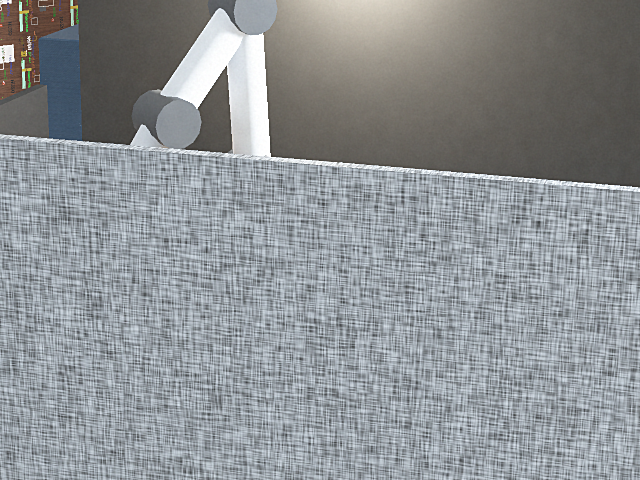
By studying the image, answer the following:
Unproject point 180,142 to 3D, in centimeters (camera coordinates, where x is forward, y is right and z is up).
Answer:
(224.7, -20.7, 14.5)

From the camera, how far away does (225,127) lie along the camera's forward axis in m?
2.994

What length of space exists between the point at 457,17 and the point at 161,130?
80.0 centimetres

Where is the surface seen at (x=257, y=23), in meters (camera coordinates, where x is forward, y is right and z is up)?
(2.280, -0.094, 0.326)

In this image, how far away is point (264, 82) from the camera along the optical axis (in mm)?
2334

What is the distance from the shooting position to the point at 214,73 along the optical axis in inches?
89.40

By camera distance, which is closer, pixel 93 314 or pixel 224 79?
pixel 93 314

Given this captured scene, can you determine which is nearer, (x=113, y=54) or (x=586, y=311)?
(x=586, y=311)

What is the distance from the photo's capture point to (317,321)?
6.272ft

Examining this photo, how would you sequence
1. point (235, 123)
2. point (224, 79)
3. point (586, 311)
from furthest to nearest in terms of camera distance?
1. point (224, 79)
2. point (235, 123)
3. point (586, 311)

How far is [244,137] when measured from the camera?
2346 millimetres

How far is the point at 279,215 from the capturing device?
1.884 m

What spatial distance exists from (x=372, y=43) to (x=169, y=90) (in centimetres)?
70.8

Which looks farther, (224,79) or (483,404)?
(224,79)

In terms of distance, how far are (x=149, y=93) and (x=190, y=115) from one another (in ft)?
0.266

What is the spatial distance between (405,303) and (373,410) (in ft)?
0.502

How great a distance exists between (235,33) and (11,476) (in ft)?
2.384

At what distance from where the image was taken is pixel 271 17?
7.515ft

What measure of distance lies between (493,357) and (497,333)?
32 millimetres

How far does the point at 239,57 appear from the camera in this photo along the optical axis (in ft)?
7.558

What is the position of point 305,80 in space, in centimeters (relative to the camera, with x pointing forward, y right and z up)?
(292.2, -2.8, 30.8)

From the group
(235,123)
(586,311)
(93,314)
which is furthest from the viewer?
(235,123)

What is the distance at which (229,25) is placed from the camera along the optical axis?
227.1cm
